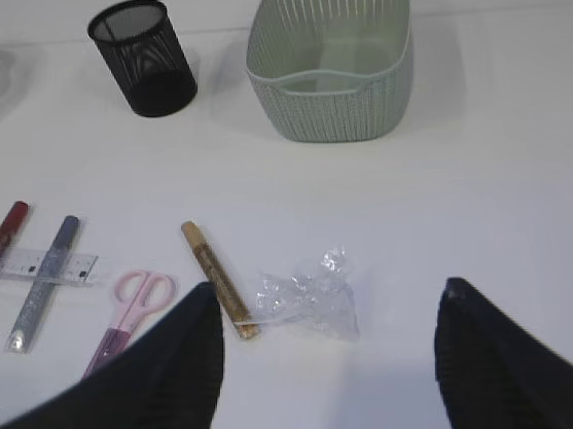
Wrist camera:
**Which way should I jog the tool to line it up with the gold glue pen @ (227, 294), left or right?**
left

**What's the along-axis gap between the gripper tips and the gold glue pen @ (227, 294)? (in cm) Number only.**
23.1

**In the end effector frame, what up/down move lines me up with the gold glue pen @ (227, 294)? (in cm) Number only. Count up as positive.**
-16.8

